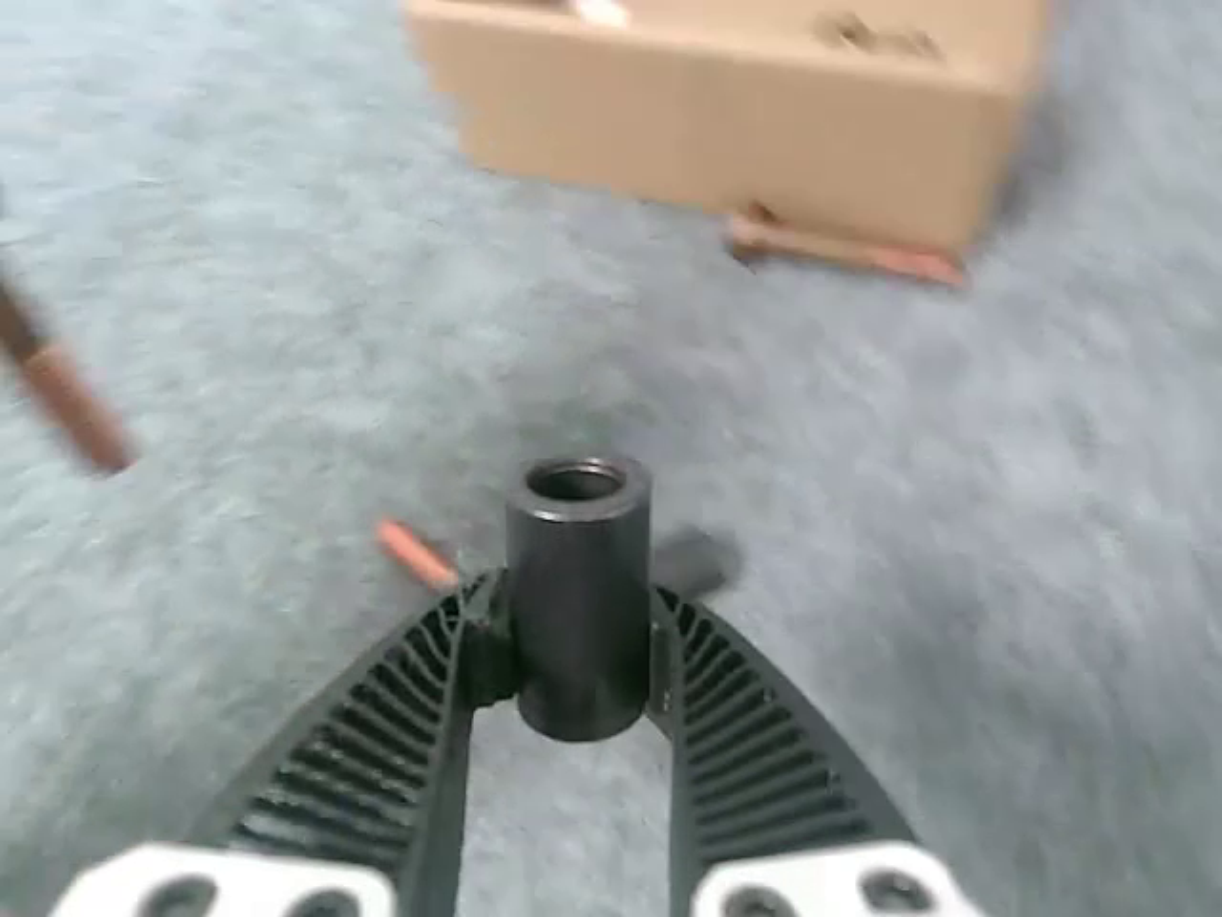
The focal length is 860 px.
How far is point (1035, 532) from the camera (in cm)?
23.4
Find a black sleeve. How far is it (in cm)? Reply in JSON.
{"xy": [575, 593], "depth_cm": 10.1}
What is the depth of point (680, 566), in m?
0.231
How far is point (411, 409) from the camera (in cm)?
28.7
